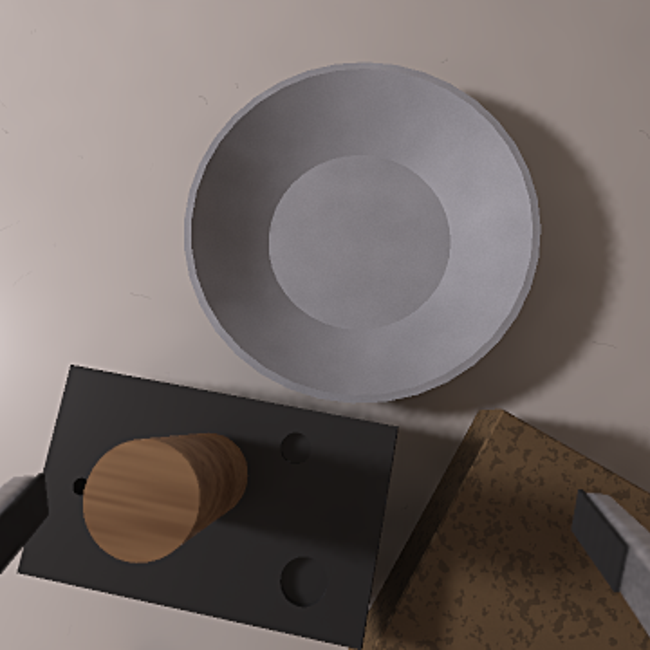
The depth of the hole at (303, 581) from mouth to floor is 0.3 cm.
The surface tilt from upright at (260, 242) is 63°.
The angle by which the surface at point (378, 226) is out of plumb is 90°.
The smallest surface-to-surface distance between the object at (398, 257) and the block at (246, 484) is 0.5 cm.
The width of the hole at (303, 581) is 1.5 cm.
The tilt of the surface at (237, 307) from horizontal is 40°.
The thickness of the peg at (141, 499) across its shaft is 2.6 cm.
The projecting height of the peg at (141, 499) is 5.5 cm.
